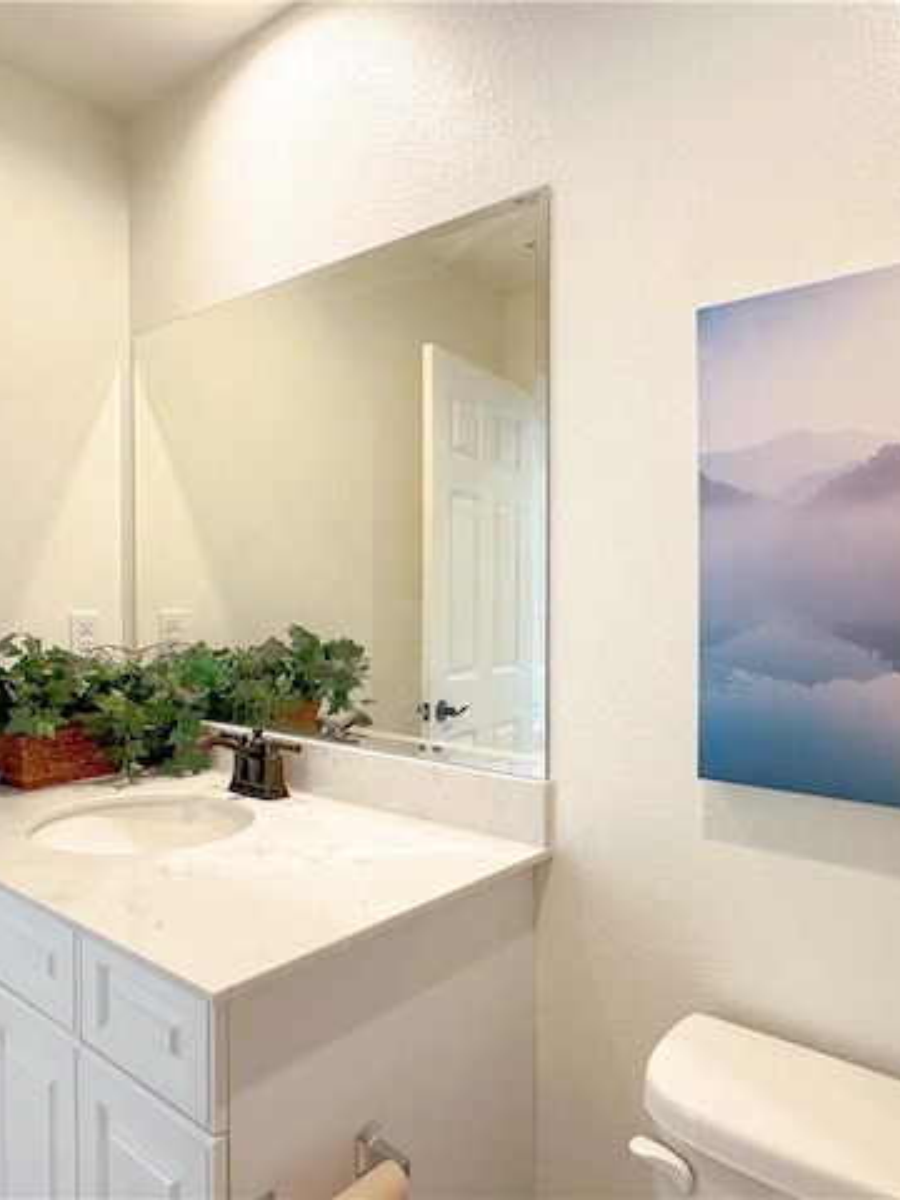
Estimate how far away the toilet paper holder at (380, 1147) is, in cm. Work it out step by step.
Edge pixels: (366, 1122), (366, 1172)
True size ≈ 6.4 cm
Apparent size = 1172 − 1122 = 50 px
Focal length ≈ 810 px
Distance from the camera = focal length × true size / apparent size = 810 × 6.4 / 50 = 103.7 cm
